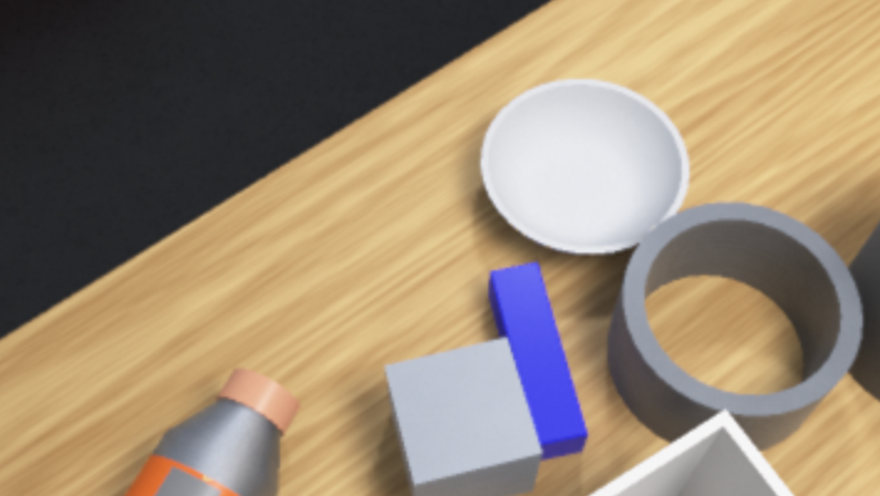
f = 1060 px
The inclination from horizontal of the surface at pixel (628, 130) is 51 deg.
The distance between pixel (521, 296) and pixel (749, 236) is 9.7 cm.
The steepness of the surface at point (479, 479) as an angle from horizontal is 89 deg.
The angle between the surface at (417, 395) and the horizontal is 0 deg.
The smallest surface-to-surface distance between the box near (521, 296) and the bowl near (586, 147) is 0.8 cm.
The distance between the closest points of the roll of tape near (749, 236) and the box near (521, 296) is 2.1 cm.
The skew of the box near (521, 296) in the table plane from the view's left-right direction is 78 deg.
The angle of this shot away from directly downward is 30 deg.
